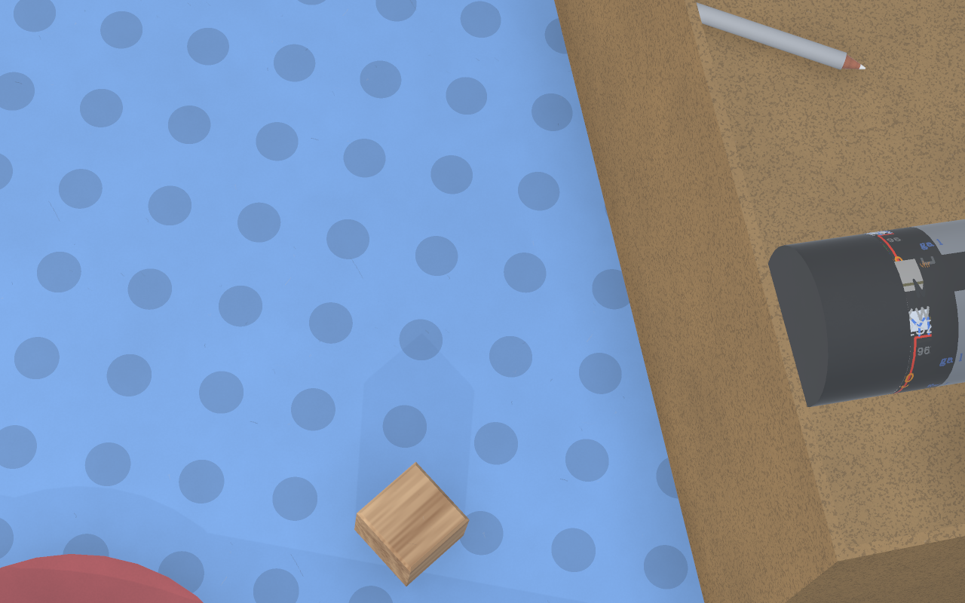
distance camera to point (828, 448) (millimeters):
979
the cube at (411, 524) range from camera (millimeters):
911
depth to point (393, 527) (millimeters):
910
